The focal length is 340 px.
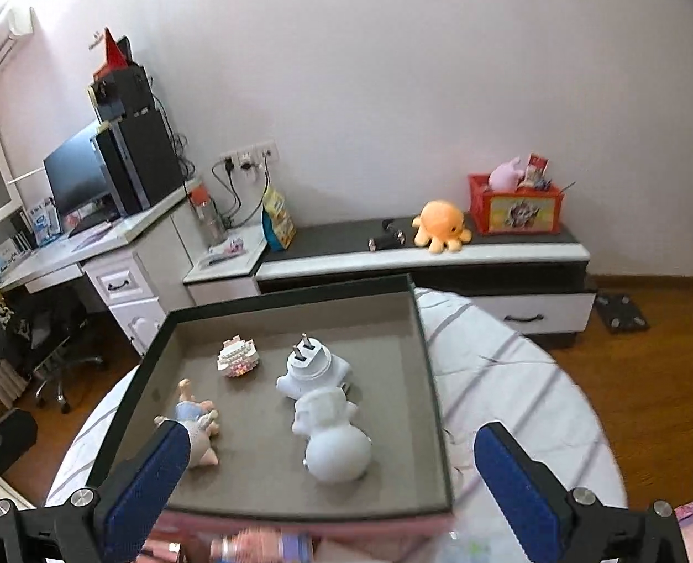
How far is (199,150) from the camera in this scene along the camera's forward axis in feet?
4.247

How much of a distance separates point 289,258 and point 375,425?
1013 mm

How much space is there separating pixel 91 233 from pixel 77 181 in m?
0.397

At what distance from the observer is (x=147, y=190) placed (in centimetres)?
107.6

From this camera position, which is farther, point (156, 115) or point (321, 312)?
point (156, 115)

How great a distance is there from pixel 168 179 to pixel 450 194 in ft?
3.697

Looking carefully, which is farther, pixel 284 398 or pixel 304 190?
pixel 304 190

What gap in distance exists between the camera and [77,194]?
4.095ft

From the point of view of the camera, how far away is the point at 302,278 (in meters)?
1.150

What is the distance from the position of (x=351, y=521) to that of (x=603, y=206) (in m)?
1.636

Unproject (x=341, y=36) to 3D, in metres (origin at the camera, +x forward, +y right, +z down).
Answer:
(1.012, -0.003, -0.908)

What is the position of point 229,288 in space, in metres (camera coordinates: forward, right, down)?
(1.199, -0.426, 0.020)

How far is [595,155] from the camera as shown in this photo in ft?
3.575

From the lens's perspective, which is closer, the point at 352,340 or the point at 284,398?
the point at 284,398

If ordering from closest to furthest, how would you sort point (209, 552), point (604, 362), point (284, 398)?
1. point (209, 552)
2. point (284, 398)
3. point (604, 362)

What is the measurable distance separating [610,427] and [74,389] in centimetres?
251.5

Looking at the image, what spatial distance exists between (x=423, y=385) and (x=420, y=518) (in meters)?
0.128

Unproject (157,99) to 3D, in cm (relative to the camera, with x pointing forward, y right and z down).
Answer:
(114.9, -78.1, -81.8)

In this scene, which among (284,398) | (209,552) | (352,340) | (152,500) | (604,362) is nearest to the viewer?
(152,500)

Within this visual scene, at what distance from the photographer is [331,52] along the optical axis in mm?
1052

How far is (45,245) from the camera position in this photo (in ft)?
4.892

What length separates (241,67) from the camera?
109.6 cm

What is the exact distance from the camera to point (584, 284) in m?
1.014
